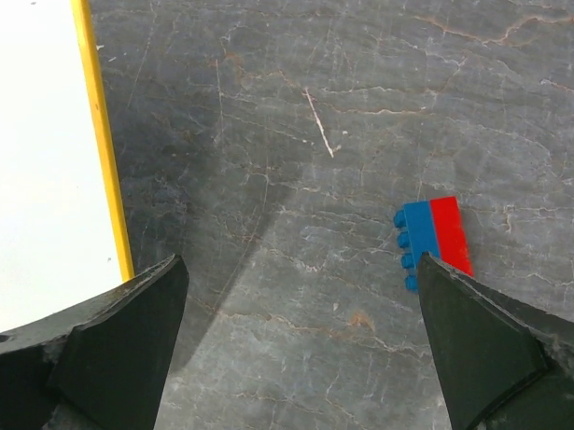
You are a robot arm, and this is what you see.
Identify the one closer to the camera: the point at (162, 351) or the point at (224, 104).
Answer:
It's the point at (162, 351).
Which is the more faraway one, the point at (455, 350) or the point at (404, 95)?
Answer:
The point at (404, 95) is further away.
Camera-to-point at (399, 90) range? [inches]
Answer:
Depth: 13 inches.
